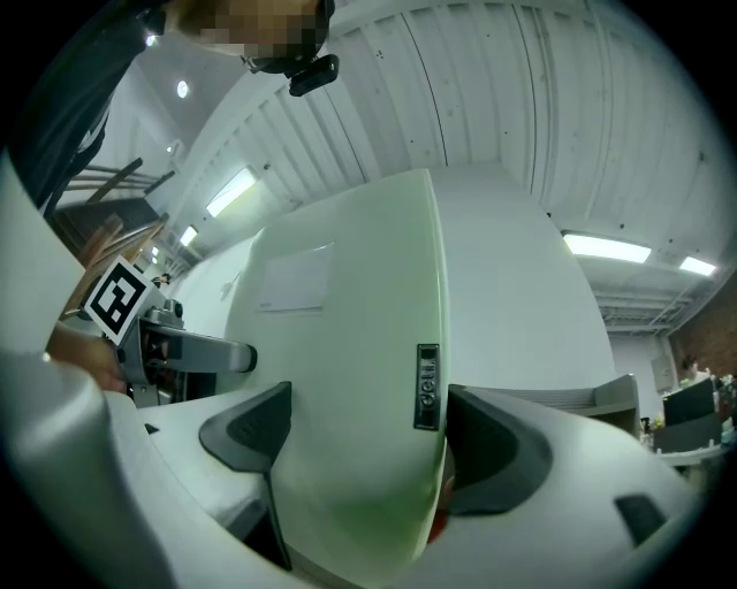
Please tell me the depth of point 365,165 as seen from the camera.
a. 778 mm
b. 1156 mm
b. 1156 mm
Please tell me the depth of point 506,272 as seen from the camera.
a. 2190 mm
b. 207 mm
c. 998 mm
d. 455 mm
d. 455 mm
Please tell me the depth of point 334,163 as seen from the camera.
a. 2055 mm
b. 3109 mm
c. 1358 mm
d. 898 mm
c. 1358 mm
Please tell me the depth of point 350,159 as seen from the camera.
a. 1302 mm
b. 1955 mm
a. 1302 mm
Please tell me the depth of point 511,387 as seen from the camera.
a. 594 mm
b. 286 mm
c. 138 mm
b. 286 mm
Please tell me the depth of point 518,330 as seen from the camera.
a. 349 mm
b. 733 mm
a. 349 mm
